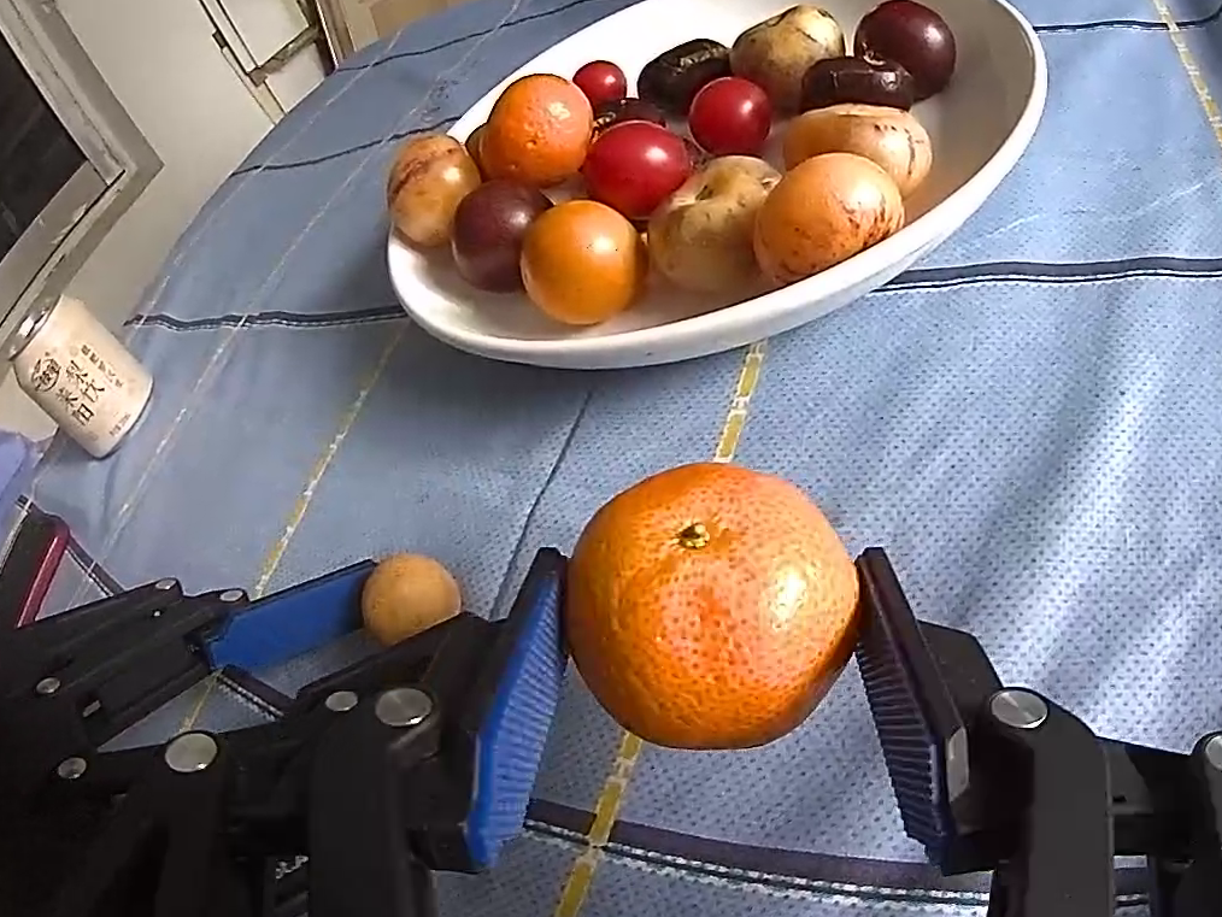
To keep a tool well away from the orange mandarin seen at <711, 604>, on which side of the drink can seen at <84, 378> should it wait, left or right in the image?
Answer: left
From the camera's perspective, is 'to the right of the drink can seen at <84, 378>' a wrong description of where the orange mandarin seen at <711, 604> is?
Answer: no
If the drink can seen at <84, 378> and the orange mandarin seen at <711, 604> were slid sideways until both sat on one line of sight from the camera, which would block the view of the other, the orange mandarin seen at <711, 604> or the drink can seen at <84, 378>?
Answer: the orange mandarin
